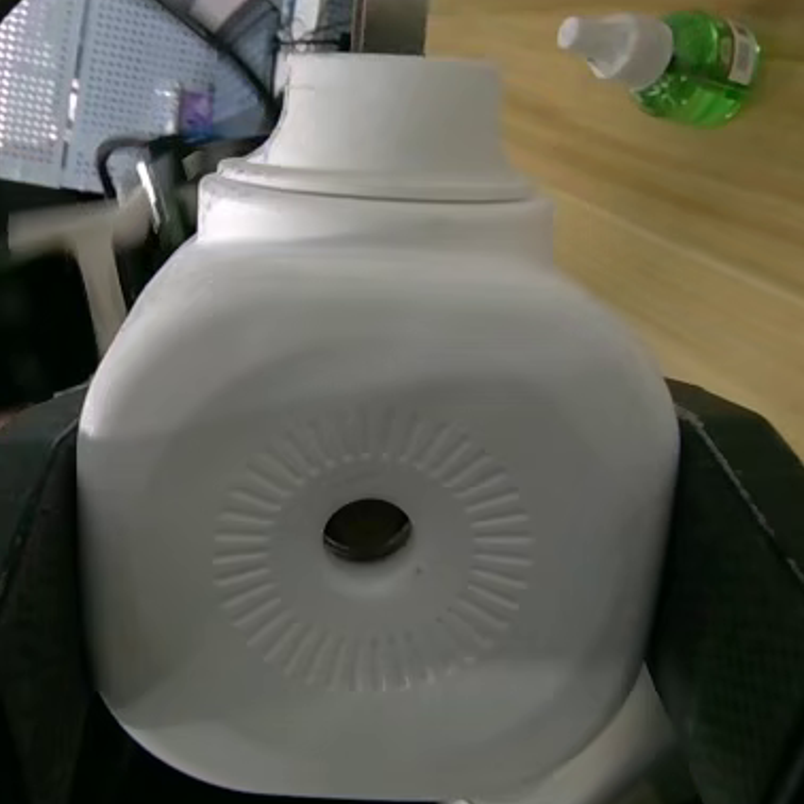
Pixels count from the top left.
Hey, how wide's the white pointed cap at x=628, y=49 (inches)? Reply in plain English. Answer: The width across the white pointed cap at x=628, y=49 works out to 0.9 in.
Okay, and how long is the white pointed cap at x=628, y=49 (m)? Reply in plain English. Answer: The object referred to as the white pointed cap at x=628, y=49 is roughly 0.040 m long.
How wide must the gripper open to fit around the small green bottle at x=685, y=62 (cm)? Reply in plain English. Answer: The span of the small green bottle at x=685, y=62 from edge to edge is 3.7 cm.
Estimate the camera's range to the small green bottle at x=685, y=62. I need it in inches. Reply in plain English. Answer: The depth of the small green bottle at x=685, y=62 is 12.7 in.
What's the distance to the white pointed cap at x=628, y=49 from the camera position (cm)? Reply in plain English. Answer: The camera sees the white pointed cap at x=628, y=49 at a depth of 32.0 cm.
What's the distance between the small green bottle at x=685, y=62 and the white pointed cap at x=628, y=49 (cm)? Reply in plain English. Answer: The estimated distance from the white pointed cap at x=628, y=49 to the small green bottle at x=685, y=62 is 2.5 cm.
